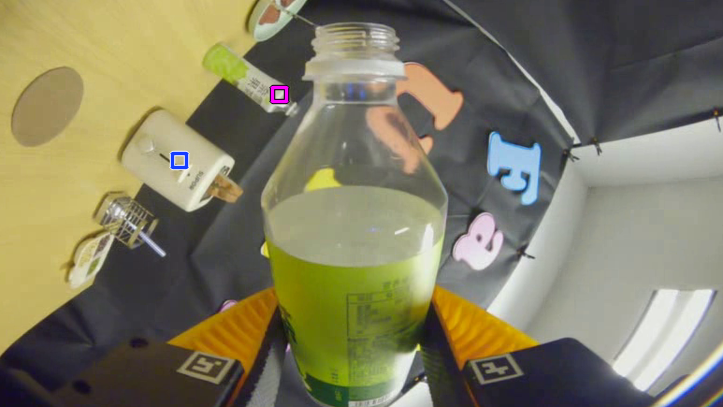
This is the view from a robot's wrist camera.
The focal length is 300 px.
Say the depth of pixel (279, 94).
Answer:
510 mm.
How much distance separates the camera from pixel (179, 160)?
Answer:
448 mm.
